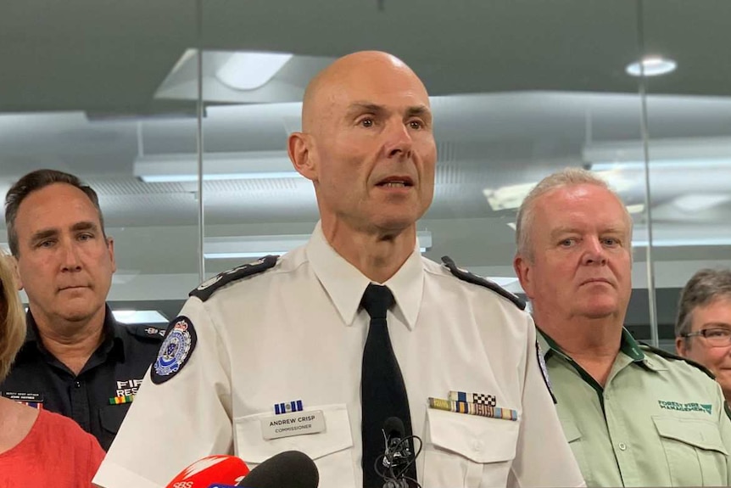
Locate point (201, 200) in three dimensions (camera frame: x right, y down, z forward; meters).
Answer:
(-0.60, -0.16, 3.77)

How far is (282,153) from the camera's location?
3834 mm

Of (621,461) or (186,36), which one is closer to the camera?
(621,461)

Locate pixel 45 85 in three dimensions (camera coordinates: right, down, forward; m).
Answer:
(-1.20, -0.60, 3.91)

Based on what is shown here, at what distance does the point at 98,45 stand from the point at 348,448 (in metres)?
2.83

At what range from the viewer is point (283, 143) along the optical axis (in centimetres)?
384

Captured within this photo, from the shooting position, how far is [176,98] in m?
3.88

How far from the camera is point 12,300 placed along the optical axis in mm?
1979

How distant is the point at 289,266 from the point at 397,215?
9.1 inches

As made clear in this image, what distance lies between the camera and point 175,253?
3.73m

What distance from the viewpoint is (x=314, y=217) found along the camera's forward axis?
12.3 ft

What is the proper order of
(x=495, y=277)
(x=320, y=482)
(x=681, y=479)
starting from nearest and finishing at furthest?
1. (x=320, y=482)
2. (x=681, y=479)
3. (x=495, y=277)

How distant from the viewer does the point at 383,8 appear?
13.2 feet

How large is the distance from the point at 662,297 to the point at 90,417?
2255mm

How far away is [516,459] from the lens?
1.63 metres

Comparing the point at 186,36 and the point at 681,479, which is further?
the point at 186,36

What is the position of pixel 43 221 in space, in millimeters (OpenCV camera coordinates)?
(-771, -53, 2490)

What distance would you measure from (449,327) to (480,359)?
7 cm

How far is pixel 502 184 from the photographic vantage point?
387cm

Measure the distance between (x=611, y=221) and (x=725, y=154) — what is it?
6.53ft

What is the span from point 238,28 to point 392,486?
9.54ft

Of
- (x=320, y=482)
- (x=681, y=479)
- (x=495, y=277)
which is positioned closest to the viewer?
(x=320, y=482)

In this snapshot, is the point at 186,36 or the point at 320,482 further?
the point at 186,36
